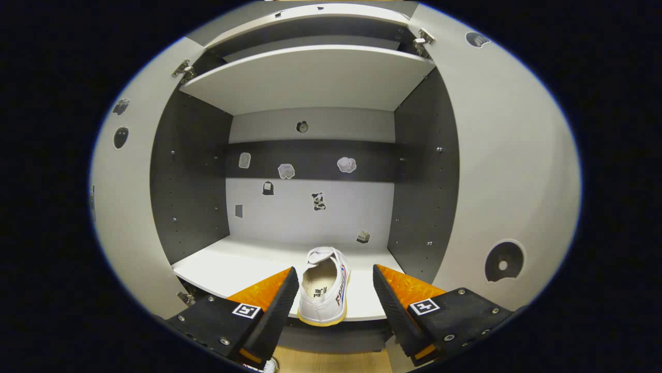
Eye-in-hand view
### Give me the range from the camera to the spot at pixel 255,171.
Close to 0.432 m.

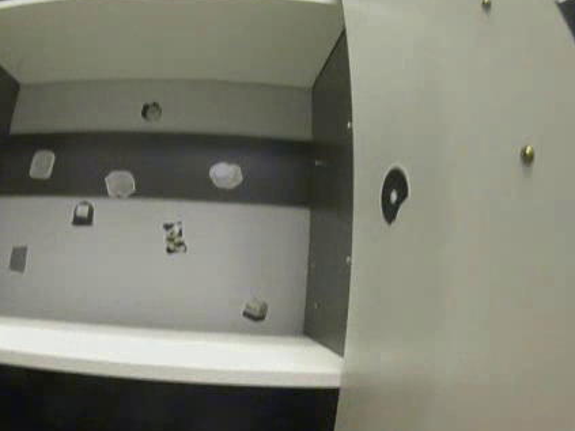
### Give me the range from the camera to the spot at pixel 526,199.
Close to 0.170 m.

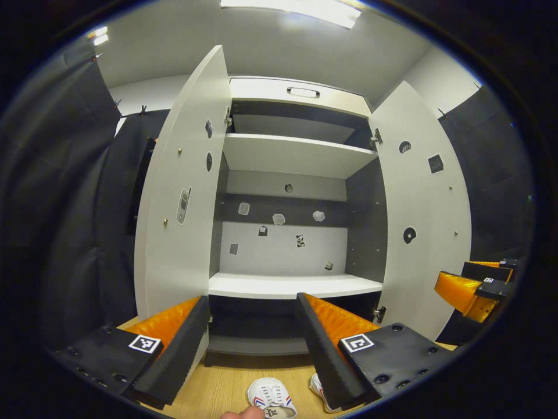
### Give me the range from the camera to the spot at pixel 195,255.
Close to 0.272 m.

